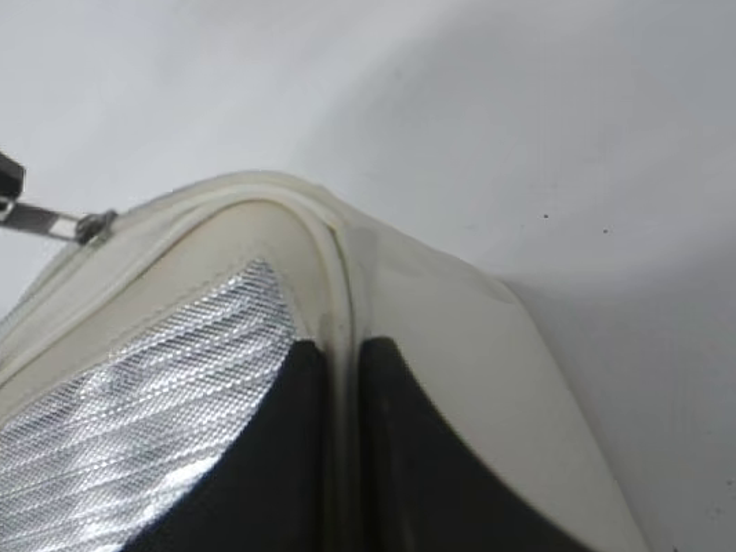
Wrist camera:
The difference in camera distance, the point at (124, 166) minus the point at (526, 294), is one hundred twenty millimetres.
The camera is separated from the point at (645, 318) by two hundred thirteen millimetres.
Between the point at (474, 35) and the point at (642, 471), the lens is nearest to the point at (642, 471).
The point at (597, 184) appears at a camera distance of two hundred thirty millimetres.
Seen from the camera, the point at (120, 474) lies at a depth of one hundred forty millimetres.
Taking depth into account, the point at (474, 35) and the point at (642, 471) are one hundred sixty-nine millimetres apart.
